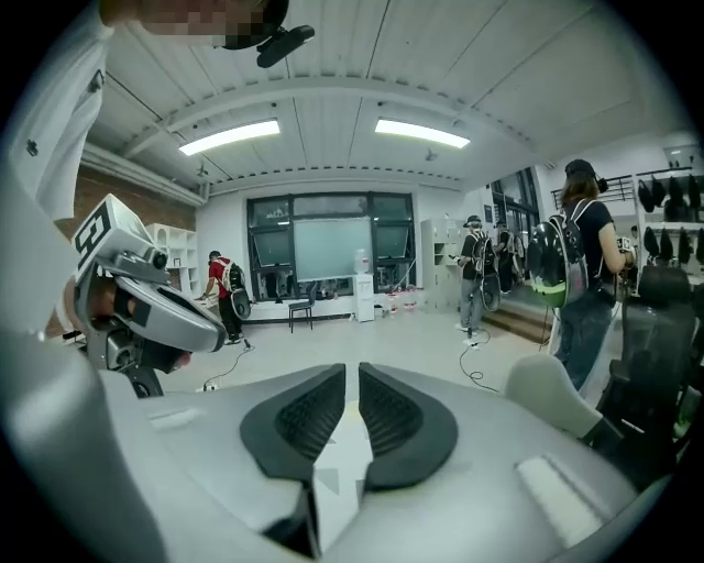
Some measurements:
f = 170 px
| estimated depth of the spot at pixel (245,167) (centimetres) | 226 |
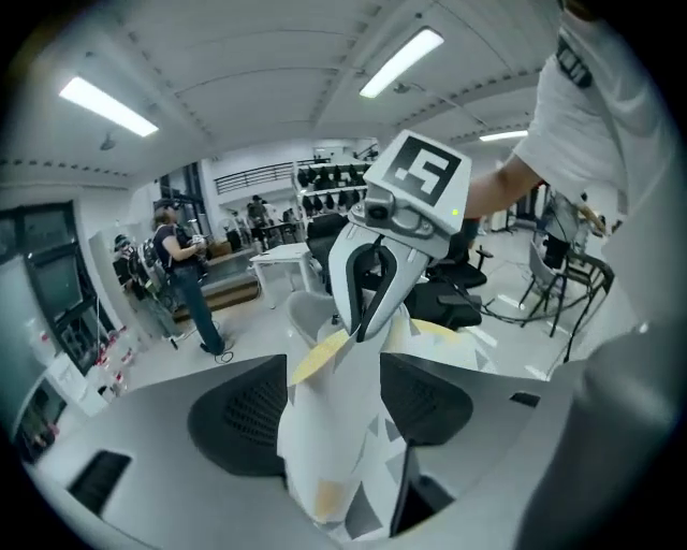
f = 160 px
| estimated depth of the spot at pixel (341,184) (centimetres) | 256 |
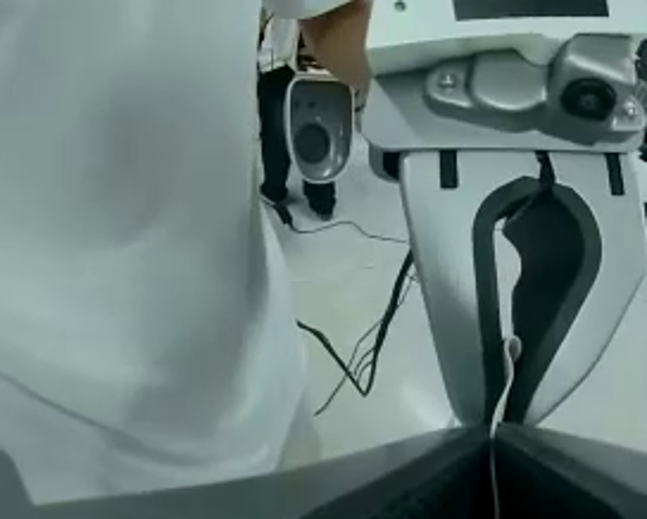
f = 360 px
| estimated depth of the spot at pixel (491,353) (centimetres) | 11 |
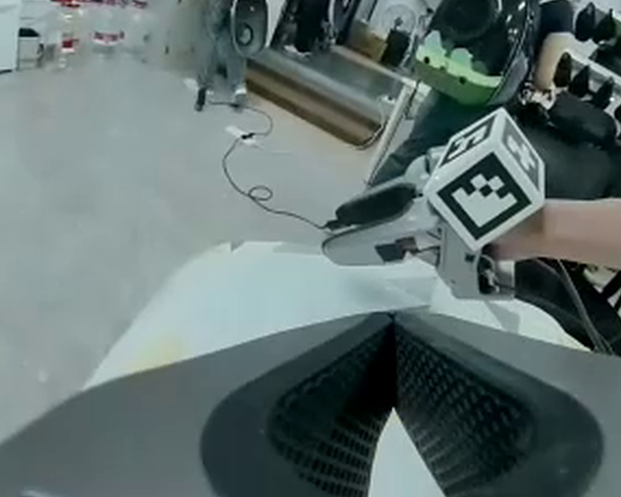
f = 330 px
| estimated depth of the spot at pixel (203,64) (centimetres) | 234 |
